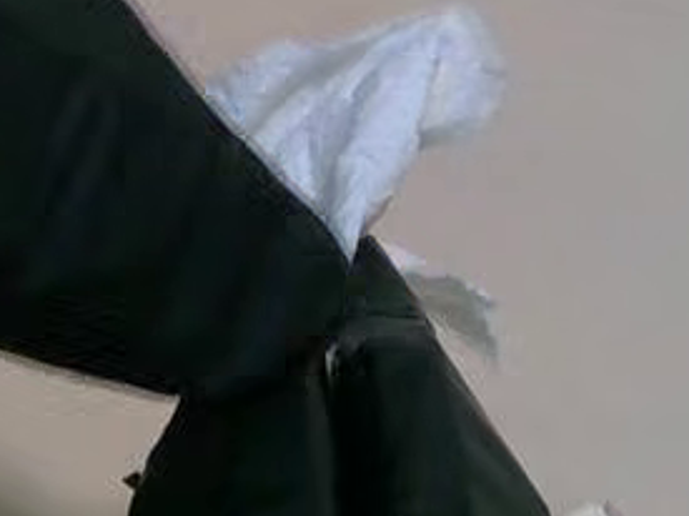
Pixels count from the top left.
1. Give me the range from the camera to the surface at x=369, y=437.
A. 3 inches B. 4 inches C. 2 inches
A
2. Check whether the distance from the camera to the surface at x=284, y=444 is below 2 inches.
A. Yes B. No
B
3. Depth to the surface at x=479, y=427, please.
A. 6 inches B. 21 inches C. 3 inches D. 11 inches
C
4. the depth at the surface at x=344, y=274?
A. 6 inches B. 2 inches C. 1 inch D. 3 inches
D
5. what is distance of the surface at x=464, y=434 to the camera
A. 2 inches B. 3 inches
B
